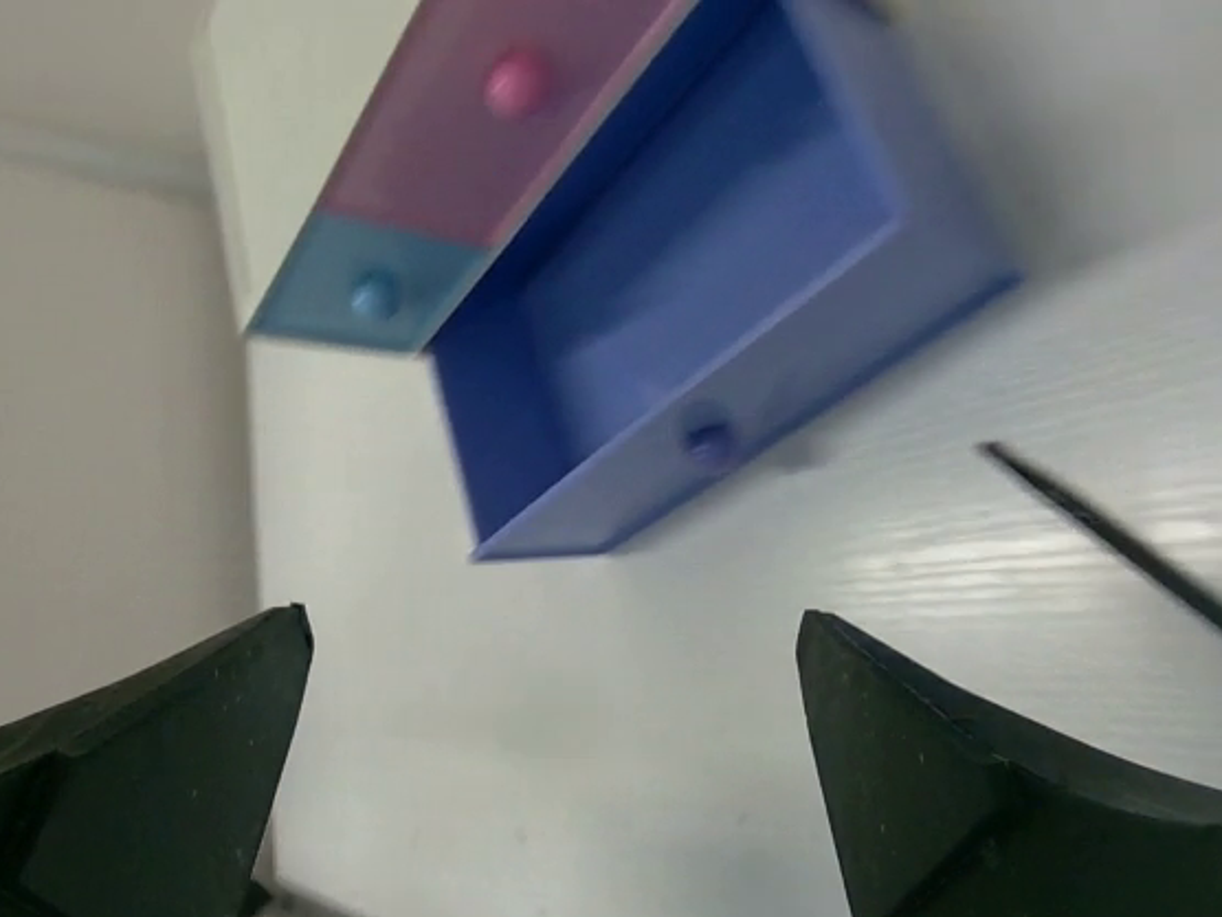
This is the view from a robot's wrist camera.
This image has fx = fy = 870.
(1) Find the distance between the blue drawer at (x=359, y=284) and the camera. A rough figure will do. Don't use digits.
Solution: thirty-four centimetres
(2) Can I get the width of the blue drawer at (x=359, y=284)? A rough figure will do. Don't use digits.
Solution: seven centimetres
